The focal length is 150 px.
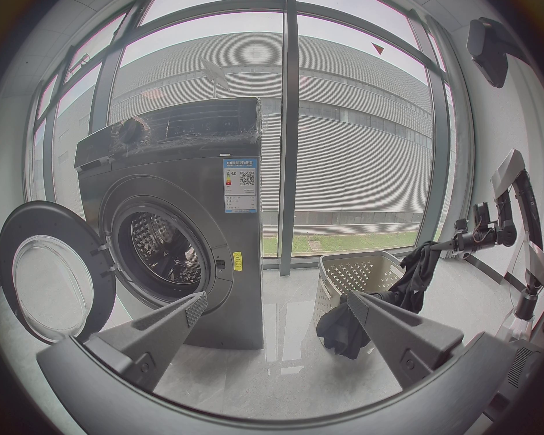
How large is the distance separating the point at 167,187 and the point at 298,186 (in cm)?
80.1

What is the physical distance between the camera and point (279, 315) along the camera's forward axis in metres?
0.686

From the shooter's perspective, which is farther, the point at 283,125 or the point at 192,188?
the point at 283,125

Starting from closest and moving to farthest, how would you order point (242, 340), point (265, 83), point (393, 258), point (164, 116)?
point (164, 116) → point (242, 340) → point (393, 258) → point (265, 83)

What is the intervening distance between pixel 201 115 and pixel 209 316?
54.5 centimetres

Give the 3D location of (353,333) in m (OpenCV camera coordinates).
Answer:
(0.252, 0.361, 0.354)

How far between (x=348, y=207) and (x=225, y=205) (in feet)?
3.229

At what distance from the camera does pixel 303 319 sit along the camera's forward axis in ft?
2.164

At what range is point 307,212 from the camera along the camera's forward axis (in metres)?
1.023

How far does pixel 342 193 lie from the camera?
0.995 metres

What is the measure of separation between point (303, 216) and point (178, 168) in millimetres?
870

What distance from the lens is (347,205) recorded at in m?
1.024

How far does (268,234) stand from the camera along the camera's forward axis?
103.3cm

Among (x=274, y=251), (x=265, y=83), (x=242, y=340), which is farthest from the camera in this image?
(x=274, y=251)

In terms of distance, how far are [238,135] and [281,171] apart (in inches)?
24.38

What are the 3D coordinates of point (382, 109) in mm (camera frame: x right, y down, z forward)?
(811, -803, 799)

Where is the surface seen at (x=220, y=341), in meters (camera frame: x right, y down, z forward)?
(-0.201, 0.475, 0.459)

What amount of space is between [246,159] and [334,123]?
879 millimetres

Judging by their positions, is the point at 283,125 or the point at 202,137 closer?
the point at 202,137

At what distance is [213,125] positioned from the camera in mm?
249

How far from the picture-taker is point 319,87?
74.3 cm

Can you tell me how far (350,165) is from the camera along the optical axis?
0.934m

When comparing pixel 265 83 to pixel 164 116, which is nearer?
pixel 164 116
